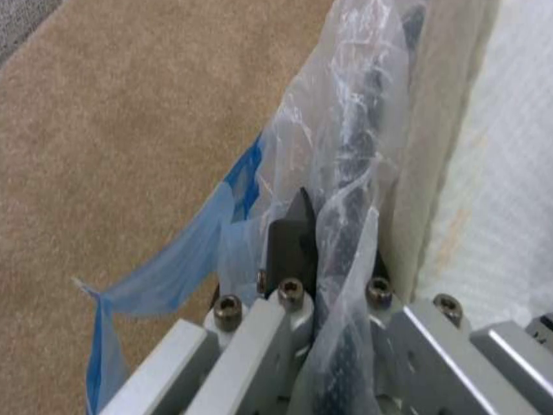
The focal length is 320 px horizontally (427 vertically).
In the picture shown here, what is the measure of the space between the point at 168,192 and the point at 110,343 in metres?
0.138

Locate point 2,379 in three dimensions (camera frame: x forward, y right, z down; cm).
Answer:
(27.9, -24.1, 11.4)

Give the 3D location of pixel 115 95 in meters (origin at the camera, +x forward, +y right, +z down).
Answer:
(0.417, -0.209, -0.109)

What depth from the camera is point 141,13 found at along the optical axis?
485mm

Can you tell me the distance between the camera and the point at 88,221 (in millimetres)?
348

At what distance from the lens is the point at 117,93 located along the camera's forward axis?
0.419 metres

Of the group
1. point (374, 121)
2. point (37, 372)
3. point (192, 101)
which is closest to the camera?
point (374, 121)

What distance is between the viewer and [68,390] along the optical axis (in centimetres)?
28.7

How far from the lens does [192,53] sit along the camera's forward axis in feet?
1.567

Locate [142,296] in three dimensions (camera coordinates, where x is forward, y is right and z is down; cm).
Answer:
(32.7, -13.8, 6.9)

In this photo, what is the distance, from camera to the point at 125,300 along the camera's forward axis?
32.2 cm

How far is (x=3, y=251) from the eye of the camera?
1.043 feet

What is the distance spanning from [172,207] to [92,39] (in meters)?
0.228

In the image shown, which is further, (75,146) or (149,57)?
(149,57)

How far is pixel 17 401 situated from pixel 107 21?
37.7 centimetres

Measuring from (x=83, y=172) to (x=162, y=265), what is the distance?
0.424ft

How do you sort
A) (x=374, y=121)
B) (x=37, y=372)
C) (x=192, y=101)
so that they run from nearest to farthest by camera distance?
(x=374, y=121), (x=37, y=372), (x=192, y=101)

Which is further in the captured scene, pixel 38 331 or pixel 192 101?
pixel 192 101

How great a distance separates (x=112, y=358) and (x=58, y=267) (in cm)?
9.2

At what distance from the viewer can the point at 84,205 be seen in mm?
354

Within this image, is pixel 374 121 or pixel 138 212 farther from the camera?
pixel 138 212

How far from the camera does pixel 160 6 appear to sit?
50.1cm

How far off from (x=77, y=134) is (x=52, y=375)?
20.8 centimetres
